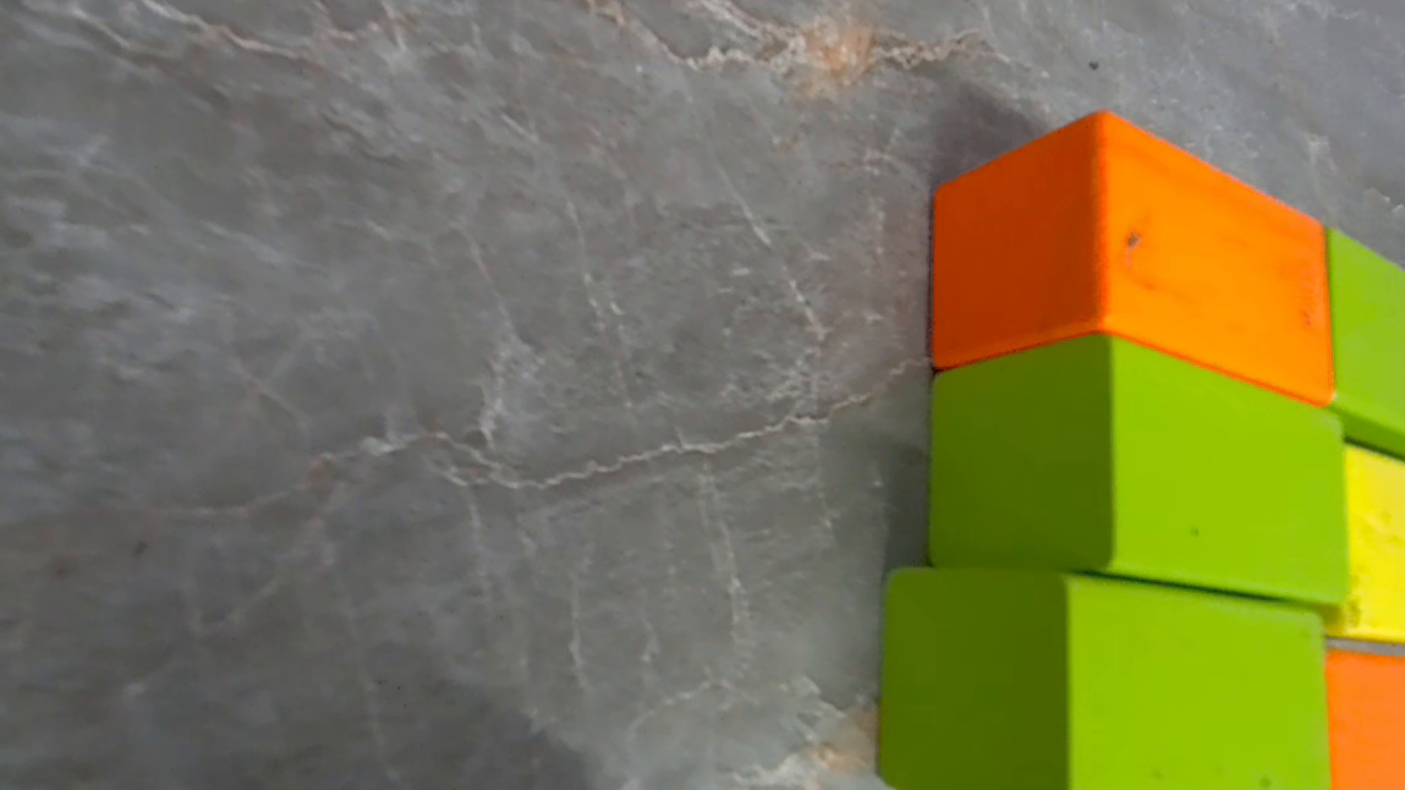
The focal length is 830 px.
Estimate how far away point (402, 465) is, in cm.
9.5
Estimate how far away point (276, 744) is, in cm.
8.6
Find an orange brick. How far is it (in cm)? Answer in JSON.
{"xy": [1092, 232], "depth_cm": 11.1}
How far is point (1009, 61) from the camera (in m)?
0.151
